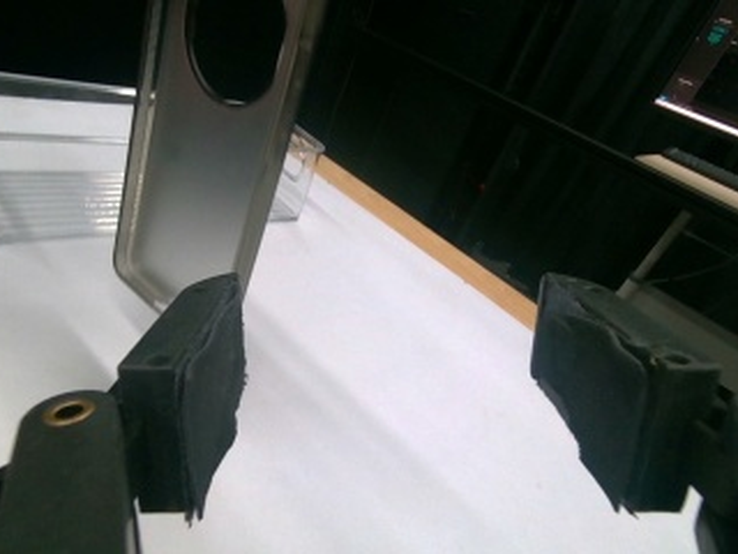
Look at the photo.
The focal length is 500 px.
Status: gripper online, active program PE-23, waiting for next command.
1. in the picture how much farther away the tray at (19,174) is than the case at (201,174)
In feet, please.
0.2
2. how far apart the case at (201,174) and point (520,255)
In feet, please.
6.7
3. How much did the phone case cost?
The photo can't show its price.
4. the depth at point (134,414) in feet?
0.2
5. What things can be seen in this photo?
A translucent grey phone case, clear plastic containers, a white tabletop with a wooden edge, two dark gripper jaws, and part of a lit screen in the background.
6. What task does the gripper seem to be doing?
Possibly reaching for a phone case
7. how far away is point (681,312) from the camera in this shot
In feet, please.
5.1
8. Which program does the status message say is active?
PE-23
